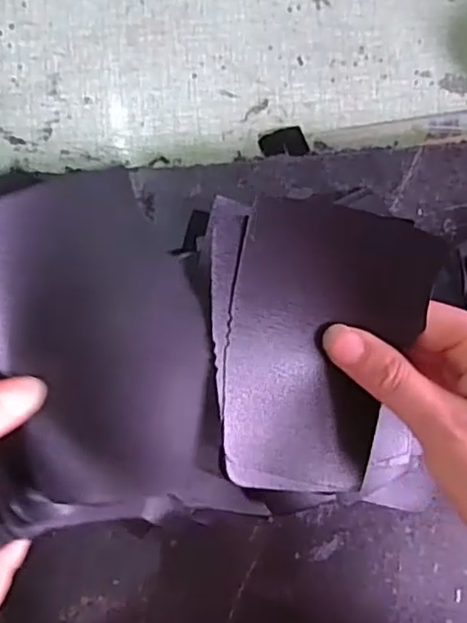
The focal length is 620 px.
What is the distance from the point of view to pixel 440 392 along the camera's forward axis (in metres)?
0.22

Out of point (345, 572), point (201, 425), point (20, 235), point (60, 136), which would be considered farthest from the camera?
point (60, 136)

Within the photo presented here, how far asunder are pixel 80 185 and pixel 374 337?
0.12 meters

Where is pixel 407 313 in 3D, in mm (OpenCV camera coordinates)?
(66, 1, 233)

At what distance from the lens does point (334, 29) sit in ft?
1.30

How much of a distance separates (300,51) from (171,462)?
27.8 centimetres

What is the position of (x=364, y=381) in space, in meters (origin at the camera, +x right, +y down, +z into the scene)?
(0.050, 0.027, 0.235)

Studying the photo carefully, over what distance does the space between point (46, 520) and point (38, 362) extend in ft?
0.19

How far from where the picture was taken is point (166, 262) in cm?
22.2

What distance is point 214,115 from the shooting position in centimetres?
38.6

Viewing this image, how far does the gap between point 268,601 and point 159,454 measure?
0.510 ft

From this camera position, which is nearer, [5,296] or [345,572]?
[5,296]

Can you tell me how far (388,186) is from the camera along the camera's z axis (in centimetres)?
36.1

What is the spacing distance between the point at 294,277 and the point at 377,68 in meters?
0.23

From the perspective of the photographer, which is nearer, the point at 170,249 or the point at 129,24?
the point at 170,249

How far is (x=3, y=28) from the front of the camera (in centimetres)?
38.6

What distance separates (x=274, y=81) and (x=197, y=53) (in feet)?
0.16

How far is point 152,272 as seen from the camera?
0.731 feet

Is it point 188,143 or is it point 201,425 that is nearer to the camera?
point 201,425

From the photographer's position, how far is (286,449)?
241mm

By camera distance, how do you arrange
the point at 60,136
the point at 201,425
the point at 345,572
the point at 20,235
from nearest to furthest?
the point at 20,235 → the point at 201,425 → the point at 345,572 → the point at 60,136

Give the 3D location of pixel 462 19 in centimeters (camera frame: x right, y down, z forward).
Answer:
(14.9, -18.9, 40.4)

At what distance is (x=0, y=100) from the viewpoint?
38.2 centimetres
